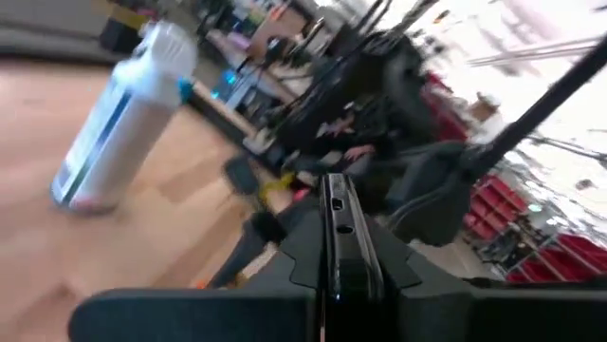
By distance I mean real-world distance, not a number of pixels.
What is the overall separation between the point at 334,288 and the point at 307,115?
583 millimetres

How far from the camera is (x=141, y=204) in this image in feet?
1.31

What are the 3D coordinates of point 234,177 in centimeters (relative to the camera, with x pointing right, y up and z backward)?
(-5.9, -0.3, -25.6)

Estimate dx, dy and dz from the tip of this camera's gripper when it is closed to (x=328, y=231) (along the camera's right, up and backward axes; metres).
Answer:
(-0.004, 0.003, 0.025)

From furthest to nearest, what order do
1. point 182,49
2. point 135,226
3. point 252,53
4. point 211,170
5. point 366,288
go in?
point 252,53 > point 211,170 > point 135,226 > point 182,49 > point 366,288

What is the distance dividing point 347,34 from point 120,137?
10.301 feet

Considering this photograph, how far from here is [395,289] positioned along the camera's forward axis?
0.203 ft

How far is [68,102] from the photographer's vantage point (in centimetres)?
45.7

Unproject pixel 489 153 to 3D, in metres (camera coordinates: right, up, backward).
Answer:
(0.387, 0.043, -0.643)

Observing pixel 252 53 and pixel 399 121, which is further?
pixel 252 53

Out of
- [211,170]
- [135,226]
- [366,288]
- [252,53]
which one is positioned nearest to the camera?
[366,288]

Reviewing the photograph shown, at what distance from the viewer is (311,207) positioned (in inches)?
10.64

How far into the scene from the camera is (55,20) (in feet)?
7.22

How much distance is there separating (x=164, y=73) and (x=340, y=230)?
272 mm

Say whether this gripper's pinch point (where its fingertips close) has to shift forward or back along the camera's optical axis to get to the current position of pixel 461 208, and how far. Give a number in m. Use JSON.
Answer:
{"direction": "forward", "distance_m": 0.141}

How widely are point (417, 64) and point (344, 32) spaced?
2.93m

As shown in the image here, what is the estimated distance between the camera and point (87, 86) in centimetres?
51.8

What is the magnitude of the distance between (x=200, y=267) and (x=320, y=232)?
347 millimetres

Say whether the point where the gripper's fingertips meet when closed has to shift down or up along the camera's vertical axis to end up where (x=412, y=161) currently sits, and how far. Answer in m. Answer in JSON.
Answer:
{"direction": "up", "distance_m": 0.029}

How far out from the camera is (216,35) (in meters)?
2.03

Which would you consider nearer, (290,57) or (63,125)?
(63,125)

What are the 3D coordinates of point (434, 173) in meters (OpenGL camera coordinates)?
(0.101, 0.000, -0.240)

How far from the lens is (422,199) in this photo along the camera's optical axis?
0.23 meters

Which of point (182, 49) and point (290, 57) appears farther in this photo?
point (290, 57)

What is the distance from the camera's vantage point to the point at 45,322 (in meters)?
0.24

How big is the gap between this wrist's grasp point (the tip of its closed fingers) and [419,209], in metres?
0.14

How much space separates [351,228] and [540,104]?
0.70m
